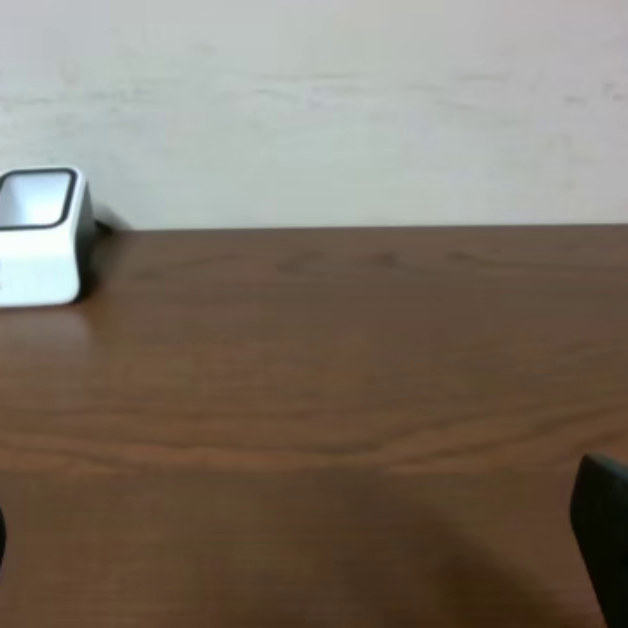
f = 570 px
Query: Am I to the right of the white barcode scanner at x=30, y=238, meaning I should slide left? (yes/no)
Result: Yes.
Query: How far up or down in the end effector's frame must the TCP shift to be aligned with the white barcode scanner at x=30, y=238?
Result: Down 0.064 m.
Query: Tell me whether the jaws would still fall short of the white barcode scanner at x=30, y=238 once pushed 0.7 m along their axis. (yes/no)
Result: No.
